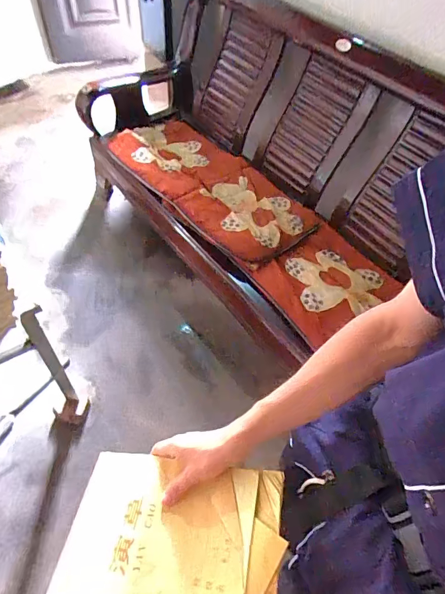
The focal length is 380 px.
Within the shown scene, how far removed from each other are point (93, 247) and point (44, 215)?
0.315 meters

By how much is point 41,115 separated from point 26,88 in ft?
1.185

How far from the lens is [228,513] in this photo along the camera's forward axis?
18.46 inches

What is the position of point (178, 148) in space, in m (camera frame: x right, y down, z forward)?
(-0.179, -0.606, 1.568)

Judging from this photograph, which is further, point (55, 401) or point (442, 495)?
point (55, 401)

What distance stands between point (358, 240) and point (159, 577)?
3.956 ft

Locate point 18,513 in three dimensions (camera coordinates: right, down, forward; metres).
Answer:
(-0.614, 0.651, 1.153)

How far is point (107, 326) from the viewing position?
1.607m

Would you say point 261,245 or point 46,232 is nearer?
point 261,245

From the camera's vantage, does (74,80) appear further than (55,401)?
Yes

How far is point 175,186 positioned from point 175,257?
0.940 feet

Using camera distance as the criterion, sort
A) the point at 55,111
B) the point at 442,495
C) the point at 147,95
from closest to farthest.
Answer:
the point at 442,495
the point at 147,95
the point at 55,111

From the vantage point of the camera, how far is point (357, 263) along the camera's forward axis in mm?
1345

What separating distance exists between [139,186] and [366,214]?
2.992 ft

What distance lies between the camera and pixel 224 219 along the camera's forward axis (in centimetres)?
136.5

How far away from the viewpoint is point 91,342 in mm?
1531

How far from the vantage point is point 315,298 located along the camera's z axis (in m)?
1.245

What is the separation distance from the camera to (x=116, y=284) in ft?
5.630

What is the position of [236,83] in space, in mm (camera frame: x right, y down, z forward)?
(55, -835, 1500)

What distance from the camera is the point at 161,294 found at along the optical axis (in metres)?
1.713

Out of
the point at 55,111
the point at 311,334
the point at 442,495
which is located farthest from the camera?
the point at 55,111

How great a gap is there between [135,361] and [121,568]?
3.652 ft

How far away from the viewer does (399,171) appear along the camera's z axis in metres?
1.228
